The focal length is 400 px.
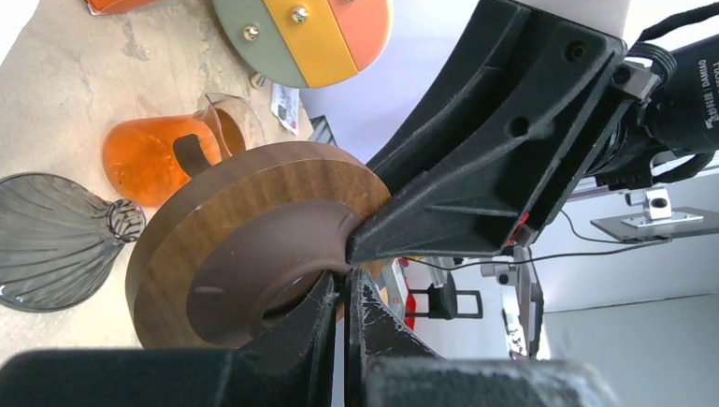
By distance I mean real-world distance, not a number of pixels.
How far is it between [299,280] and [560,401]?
0.12m

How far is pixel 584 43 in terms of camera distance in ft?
0.47

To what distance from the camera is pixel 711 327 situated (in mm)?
2638

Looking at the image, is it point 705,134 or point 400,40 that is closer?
point 705,134

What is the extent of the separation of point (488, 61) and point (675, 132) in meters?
0.11

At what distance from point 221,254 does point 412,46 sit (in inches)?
28.47

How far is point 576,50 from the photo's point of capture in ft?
0.48

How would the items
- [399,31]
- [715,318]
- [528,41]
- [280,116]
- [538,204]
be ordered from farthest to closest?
[715,318], [399,31], [280,116], [538,204], [528,41]

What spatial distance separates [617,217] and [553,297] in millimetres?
2548

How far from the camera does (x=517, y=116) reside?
0.15 m

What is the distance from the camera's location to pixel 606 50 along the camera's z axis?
0.14 meters

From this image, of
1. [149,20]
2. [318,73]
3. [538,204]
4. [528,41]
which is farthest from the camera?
[318,73]

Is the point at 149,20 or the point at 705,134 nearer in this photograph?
the point at 705,134

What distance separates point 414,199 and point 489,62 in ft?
0.23

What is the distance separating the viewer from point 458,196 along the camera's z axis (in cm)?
16.4

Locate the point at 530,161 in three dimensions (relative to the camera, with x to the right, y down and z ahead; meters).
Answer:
(0.072, -0.018, 0.167)

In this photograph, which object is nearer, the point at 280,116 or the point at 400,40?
the point at 280,116

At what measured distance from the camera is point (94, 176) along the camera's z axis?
0.37 m

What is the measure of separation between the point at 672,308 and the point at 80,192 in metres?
3.65

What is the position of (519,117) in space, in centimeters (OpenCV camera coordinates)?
(6.1, -3.3, 15.2)

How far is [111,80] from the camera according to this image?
404mm

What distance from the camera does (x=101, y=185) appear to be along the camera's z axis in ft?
1.22

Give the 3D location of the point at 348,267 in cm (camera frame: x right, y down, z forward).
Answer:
(-0.4, 2.4, 14.9)
